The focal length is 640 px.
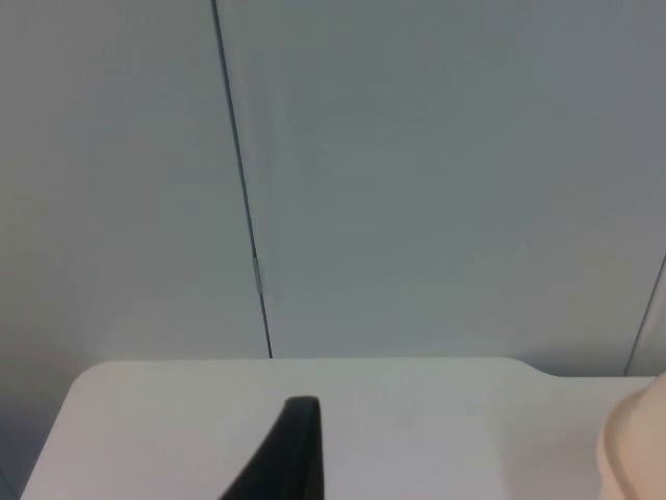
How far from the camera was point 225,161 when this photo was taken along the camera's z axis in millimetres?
567

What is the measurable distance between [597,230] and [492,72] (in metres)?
0.197

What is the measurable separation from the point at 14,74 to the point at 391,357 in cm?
46.4

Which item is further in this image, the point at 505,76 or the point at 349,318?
the point at 349,318

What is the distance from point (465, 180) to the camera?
574mm

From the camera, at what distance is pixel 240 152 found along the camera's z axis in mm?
561

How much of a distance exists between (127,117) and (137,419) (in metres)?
0.317

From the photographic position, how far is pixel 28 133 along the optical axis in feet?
1.819

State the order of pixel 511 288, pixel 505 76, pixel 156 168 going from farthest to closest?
pixel 511 288, pixel 156 168, pixel 505 76

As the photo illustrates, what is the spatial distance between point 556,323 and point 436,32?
0.346 meters

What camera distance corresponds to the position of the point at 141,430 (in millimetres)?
660

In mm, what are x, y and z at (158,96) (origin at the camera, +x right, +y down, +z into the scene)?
(-147, -136, 529)

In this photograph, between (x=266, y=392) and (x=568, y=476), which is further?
(x=266, y=392)

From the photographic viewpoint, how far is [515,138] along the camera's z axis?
1.790 feet

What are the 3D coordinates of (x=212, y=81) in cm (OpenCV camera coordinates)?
(-10.1, -14.5, 52.0)

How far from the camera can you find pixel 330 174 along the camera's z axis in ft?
1.878

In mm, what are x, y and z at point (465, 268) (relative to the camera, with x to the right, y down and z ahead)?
(129, 7, 639)

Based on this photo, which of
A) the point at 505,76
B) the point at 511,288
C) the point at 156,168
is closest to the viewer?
the point at 505,76

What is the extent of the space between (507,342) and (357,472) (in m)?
0.223

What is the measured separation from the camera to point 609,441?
47.2 centimetres

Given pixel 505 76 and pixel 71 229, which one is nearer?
pixel 505 76

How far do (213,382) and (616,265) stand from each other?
43.9 cm

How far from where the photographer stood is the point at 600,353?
71.1 cm
